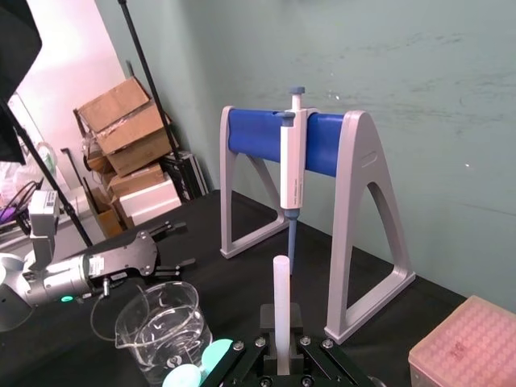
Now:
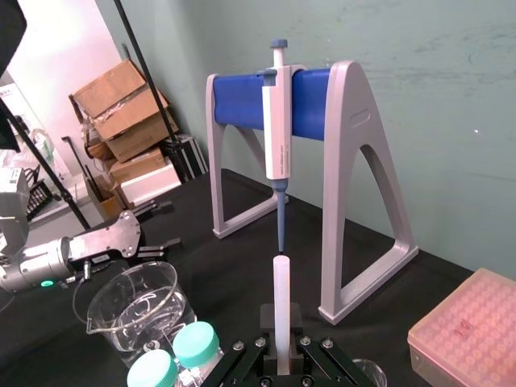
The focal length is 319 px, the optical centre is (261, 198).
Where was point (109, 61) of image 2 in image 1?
[111, 77]
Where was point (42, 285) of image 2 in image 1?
[62, 300]
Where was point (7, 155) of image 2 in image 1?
[10, 167]
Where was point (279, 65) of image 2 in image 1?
[297, 109]
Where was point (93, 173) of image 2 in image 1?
[90, 185]
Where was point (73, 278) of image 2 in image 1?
[89, 294]
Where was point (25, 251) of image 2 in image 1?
[48, 268]
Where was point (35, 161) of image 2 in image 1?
[40, 174]
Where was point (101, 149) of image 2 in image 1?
[101, 162]
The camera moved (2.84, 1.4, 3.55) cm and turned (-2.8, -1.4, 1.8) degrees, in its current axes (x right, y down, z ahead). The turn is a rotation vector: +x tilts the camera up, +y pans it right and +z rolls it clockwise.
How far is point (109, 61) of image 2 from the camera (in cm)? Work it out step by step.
Match in image 1: (111, 77)
Lens distortion: small
With the camera's turn undone = (111, 77) rotated by (2.8, 1.4, -1.8) degrees = (114, 65)
Shift in x = 114 - 109 = 5 px, too small to triangulate
Depth by eye: about 231.7 cm
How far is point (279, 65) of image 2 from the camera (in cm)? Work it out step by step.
Match in image 1: (297, 109)
Lens distortion: small
With the camera's turn undone = (297, 109) rotated by (2.8, 1.4, -1.8) degrees = (302, 90)
Shift in y = 90 - 65 = 25 px
Pixels from centre = 90 - 198 = -108 px
Depth = (focal length * move down - pixels from centre * move ahead) / shift = (319 * 1.4 - (-108) * 3.55) / 25 = (446.6 - (-383.4)) / 25 = 830 / 25 = 33.2 cm
